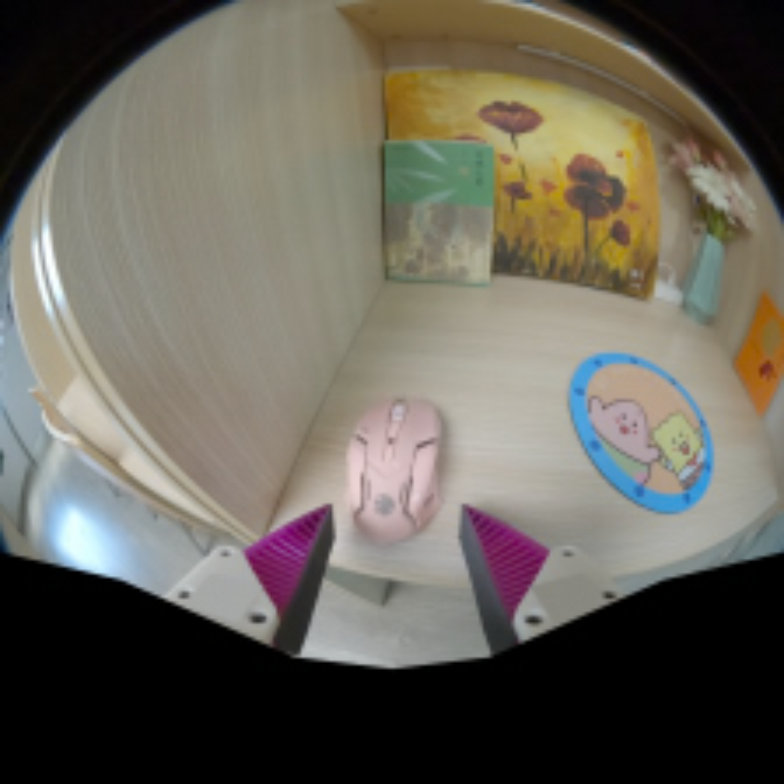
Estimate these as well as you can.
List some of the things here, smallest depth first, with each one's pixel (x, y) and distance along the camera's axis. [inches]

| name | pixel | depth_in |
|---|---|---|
| pink computer mouse | [397, 446] | 8.1 |
| green book | [439, 194] | 15.1 |

